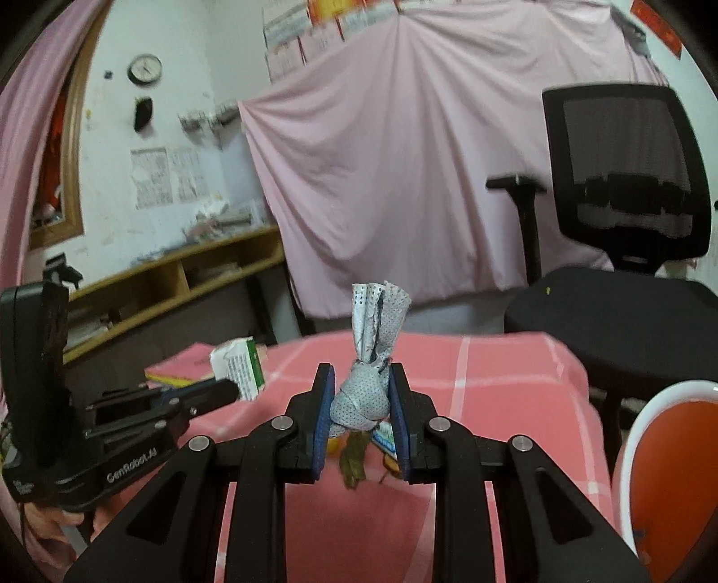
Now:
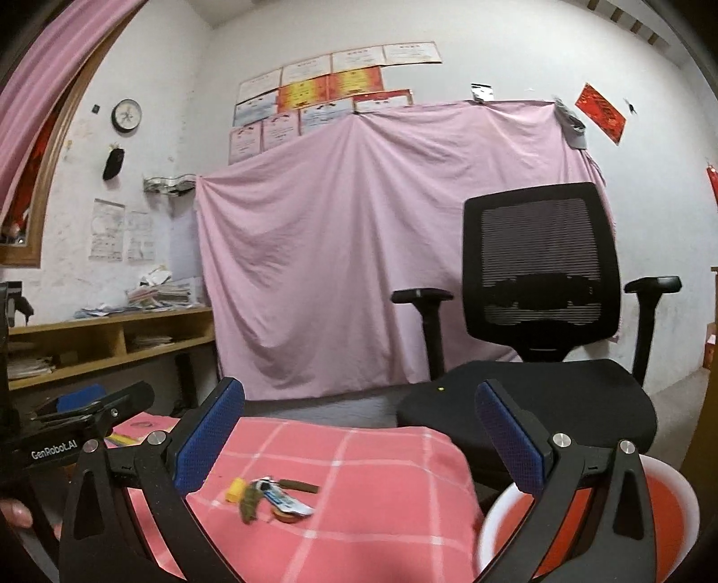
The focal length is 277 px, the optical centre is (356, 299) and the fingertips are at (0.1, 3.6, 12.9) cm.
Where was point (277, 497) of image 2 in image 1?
[388, 440]
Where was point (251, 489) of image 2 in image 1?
[356, 436]
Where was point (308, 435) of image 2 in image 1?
[417, 348]
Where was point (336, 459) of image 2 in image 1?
[459, 377]
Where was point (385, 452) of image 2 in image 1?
[512, 365]
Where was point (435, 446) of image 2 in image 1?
[562, 357]
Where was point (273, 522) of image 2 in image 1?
[387, 481]
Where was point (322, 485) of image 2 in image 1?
[449, 414]
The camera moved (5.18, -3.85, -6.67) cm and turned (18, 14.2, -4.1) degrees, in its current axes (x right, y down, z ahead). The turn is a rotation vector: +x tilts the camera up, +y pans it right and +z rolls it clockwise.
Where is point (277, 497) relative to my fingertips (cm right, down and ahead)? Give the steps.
Same point in image 1: (388, 440)
Lens distortion: too large to triangulate
Depth by eye: about 20.4 cm
Right of the camera: about -7.5 cm
Down from the camera: about 18.8 cm
Offset = (right, down, depth) - fingertips = (-7.5, 18.8, 20.4) - (0.1, 3.6, 12.9) = (-7.6, 15.2, 7.5) cm
Between the fingers? no
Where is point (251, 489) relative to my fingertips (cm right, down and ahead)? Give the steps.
Same point in image 1: (356, 436)
Lens distortion: too large to triangulate
Depth by eye: about 21.3 cm
Right of the camera: about -10.5 cm
Down from the camera: about 19.1 cm
Offset = (right, down, depth) - fingertips = (-10.5, 19.1, 21.3) - (0.1, 3.6, 12.9) = (-10.6, 15.5, 8.4) cm
Between the fingers? no
